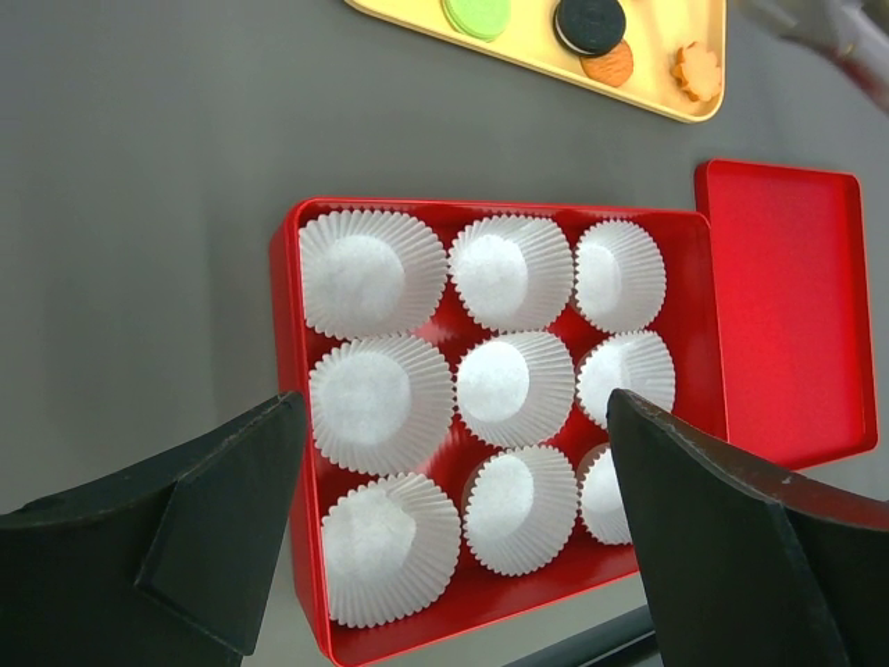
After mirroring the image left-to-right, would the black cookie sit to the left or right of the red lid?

right

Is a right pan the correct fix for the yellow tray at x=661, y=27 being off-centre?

yes

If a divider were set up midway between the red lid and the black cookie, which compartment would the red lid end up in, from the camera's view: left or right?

right

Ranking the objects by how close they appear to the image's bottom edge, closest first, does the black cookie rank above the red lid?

no

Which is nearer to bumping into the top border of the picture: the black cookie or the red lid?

the black cookie

